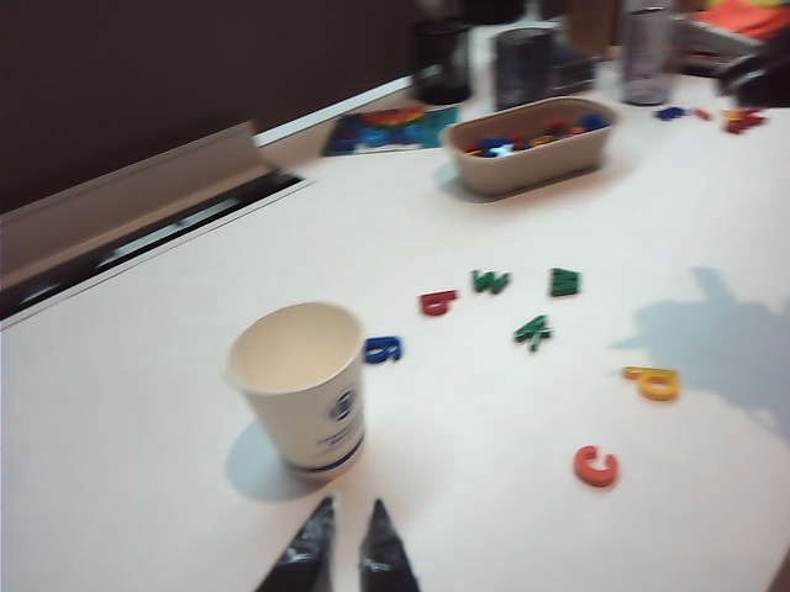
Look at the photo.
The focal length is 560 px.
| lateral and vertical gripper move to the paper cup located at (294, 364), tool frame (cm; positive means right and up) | (-6.0, -12.1) |
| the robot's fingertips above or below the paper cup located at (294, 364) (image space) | below |
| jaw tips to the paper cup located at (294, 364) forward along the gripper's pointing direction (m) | 0.213 |
